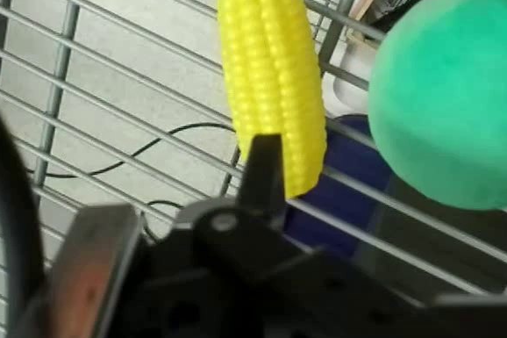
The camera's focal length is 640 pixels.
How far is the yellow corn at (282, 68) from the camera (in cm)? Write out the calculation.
Real size ≈ 3.3 cm
Opposite edges: (222, 75), (319, 64)
Size in pixels = √((319 − 222)² + (75 − 64)²) = 98 px
Distance from the camera = focal length × real size / size in pixels = 640 × 3.3 / 98 = 21.6 cm
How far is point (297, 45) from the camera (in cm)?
21.1
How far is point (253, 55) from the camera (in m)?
0.209
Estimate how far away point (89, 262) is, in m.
0.101
